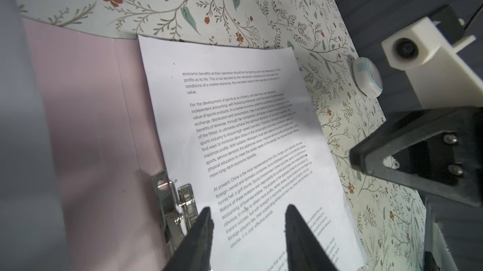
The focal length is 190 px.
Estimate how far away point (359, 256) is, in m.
0.27
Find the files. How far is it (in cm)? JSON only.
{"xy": [240, 129], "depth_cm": 19.7}
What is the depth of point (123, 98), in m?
0.14
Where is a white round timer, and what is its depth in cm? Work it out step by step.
Position in the image: (367, 80)
Edge pixels: (359, 57), (375, 97)
Size in pixels = √((375 − 359)² + (97 − 57)²) = 43 px
Real size ≈ 10.9 cm
Distance = focal length × real size ÷ size in pixels = 190 × 10.9 ÷ 43 = 48.2 cm
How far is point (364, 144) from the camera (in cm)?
15.6
